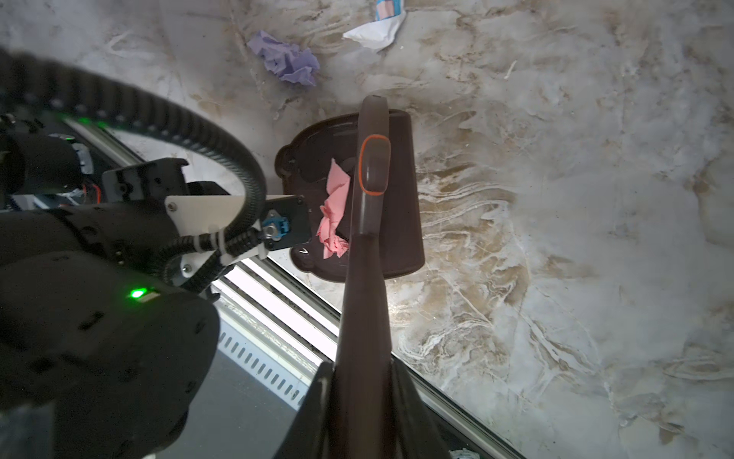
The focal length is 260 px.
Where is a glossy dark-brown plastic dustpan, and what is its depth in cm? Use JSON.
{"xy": [327, 140], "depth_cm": 26.7}
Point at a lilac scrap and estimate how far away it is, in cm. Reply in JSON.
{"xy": [294, 64], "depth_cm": 26.8}
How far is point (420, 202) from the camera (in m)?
0.288
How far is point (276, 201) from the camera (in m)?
0.172
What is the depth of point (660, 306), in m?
0.274
